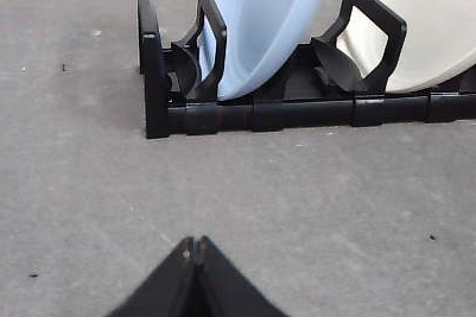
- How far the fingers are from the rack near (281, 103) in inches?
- 10.5 inches
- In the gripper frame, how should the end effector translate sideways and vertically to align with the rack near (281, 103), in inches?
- right: 2.4 inches / down: 1.4 inches
